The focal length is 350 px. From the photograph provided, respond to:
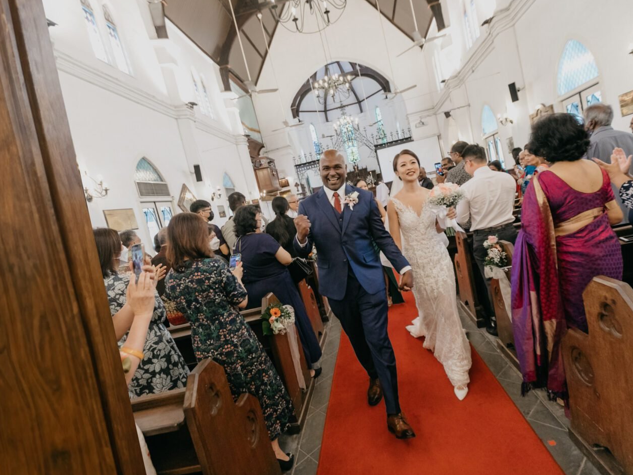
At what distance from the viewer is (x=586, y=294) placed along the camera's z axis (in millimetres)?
1613

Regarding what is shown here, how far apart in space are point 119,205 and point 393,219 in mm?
6680

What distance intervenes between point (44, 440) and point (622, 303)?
6.29ft

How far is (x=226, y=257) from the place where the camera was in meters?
5.72

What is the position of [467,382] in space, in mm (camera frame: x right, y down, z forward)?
(1209, 1155, 2713)

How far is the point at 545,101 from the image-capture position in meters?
7.85

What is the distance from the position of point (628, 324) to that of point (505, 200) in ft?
6.30

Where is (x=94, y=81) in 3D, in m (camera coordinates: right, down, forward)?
(-4.63, -3.29, 7.56)

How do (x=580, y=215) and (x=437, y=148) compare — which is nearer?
(x=580, y=215)

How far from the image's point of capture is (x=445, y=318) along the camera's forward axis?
2.83 meters

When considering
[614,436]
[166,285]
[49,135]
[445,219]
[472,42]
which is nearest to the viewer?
[49,135]

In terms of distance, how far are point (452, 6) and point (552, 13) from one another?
6.48m

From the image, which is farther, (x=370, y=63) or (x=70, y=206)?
(x=370, y=63)

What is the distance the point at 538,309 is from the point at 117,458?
2.12m

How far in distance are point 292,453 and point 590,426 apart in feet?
6.22

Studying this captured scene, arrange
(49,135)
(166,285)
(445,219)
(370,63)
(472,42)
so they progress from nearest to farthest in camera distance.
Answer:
(49,135), (166,285), (445,219), (472,42), (370,63)

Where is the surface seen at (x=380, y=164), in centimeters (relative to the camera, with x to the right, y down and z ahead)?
(349, -394, 1841)

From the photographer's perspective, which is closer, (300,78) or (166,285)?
(166,285)

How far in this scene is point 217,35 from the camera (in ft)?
48.0

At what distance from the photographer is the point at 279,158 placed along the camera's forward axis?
20682 mm

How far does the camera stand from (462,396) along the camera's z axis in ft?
8.61

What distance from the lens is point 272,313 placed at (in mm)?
2684

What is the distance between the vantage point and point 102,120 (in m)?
7.67
